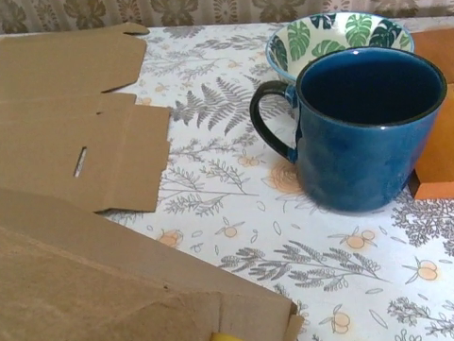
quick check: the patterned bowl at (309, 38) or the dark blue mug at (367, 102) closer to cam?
the dark blue mug
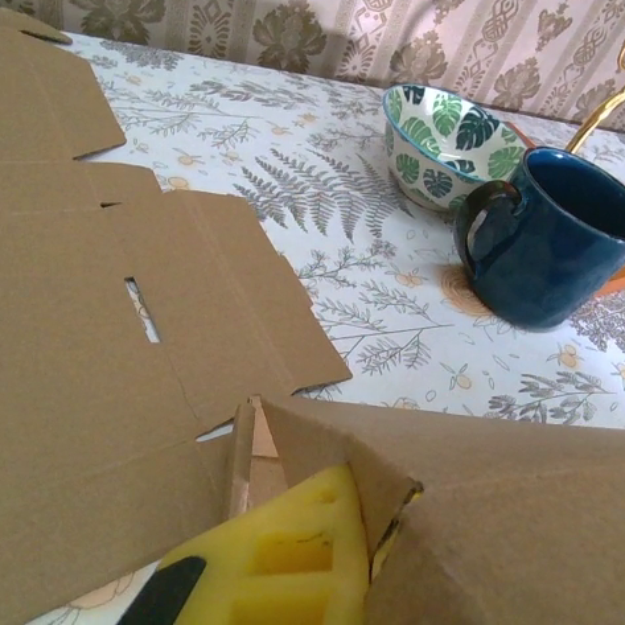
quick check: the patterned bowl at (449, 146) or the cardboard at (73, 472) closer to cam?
the cardboard
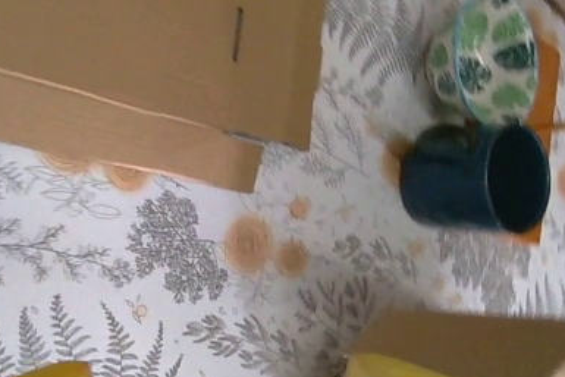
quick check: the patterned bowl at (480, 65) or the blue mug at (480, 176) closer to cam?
the blue mug
